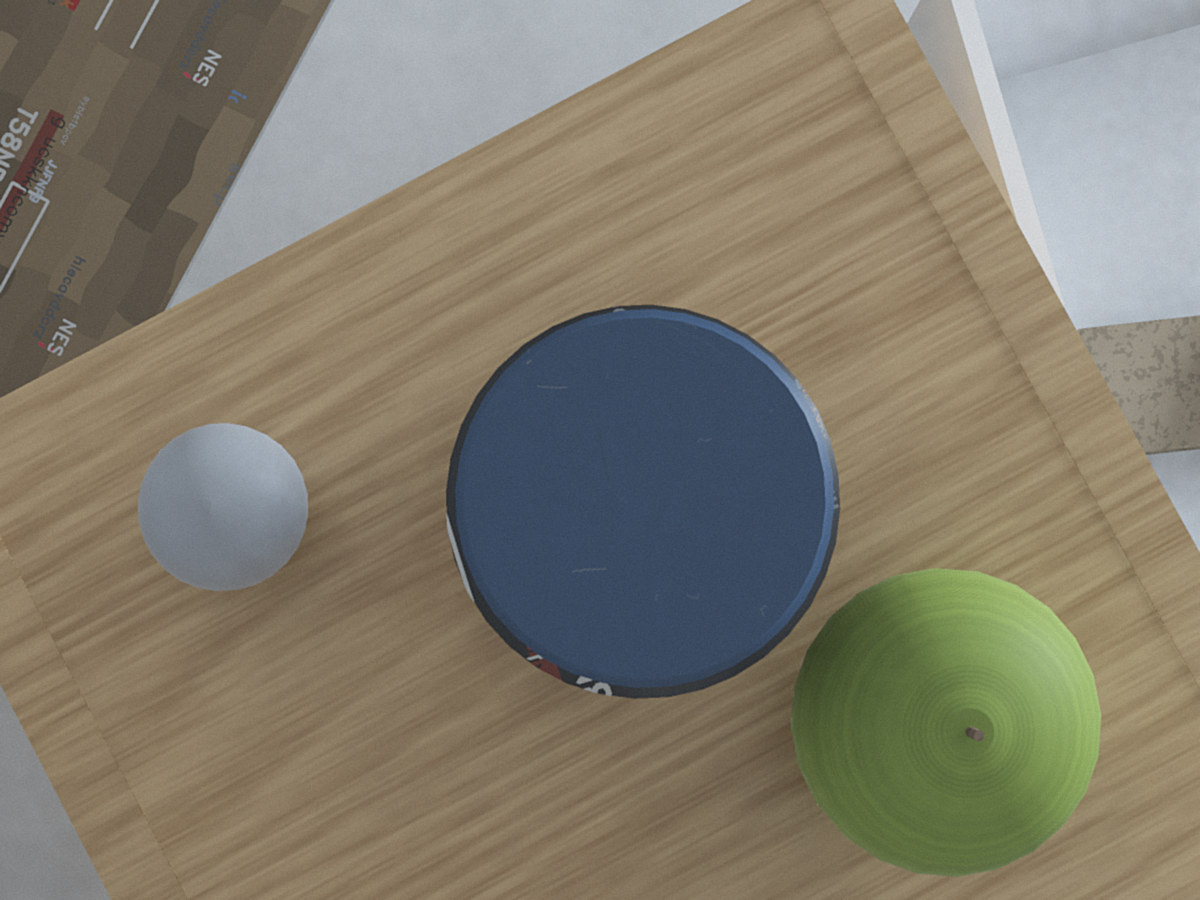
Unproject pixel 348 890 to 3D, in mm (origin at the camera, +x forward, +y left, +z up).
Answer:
(523, 66, -116)

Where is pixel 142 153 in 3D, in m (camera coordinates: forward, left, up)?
(1.750, 0.403, 0.261)

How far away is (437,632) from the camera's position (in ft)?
1.73

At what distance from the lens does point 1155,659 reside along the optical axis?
52.7 centimetres

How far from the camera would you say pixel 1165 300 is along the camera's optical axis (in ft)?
3.08

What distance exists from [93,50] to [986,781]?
4.817 ft

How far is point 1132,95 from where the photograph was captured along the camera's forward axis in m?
0.95

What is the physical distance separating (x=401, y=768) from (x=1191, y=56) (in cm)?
60.3

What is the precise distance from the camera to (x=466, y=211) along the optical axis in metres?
0.53

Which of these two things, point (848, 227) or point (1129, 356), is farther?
point (1129, 356)

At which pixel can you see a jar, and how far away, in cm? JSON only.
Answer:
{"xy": [642, 501], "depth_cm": 41.4}

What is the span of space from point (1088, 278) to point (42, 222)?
1.09 metres

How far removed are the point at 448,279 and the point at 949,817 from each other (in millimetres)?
193

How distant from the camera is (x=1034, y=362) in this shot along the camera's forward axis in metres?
0.53

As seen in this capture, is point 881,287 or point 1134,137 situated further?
point 1134,137

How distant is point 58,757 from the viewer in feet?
1.72

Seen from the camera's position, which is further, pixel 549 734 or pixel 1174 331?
pixel 1174 331

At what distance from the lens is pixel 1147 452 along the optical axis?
35.10 inches
